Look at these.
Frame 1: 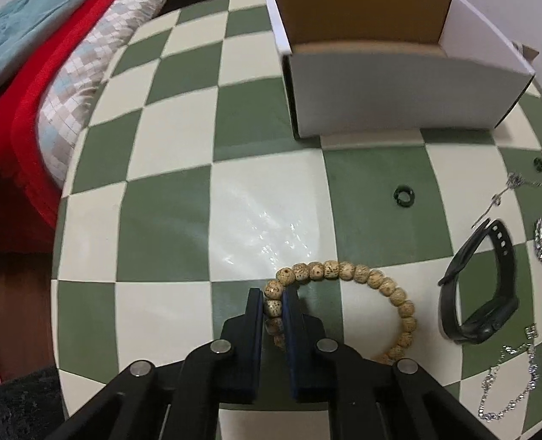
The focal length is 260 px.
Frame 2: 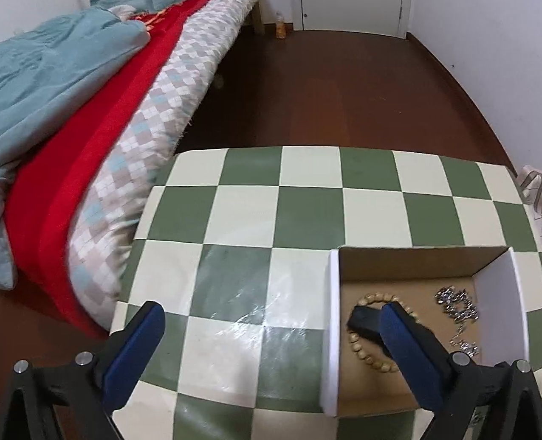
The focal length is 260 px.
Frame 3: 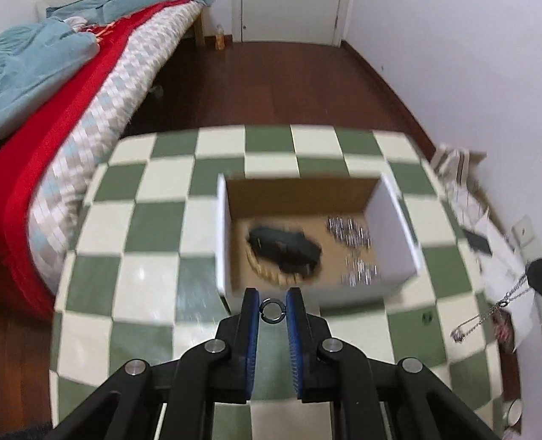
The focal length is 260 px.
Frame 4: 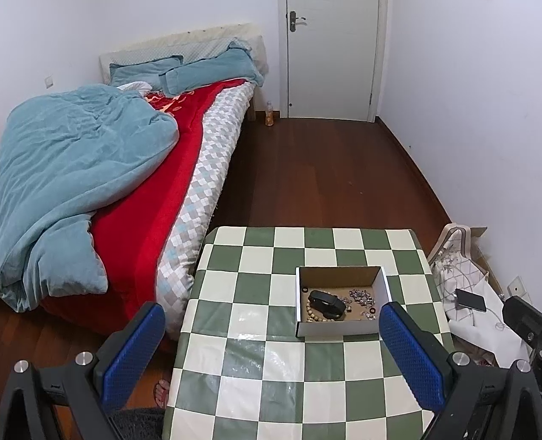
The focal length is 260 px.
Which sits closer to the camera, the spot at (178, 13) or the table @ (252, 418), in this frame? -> the table @ (252, 418)
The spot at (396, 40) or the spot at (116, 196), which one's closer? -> the spot at (116, 196)
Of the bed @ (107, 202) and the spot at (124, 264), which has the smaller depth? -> the spot at (124, 264)
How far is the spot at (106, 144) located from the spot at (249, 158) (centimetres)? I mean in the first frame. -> 14.4 centimeters
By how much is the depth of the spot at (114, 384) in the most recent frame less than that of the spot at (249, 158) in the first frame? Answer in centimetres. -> 10.8 centimeters
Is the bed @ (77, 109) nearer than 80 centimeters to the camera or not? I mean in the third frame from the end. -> yes
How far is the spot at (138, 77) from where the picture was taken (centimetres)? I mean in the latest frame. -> 178.9 centimeters
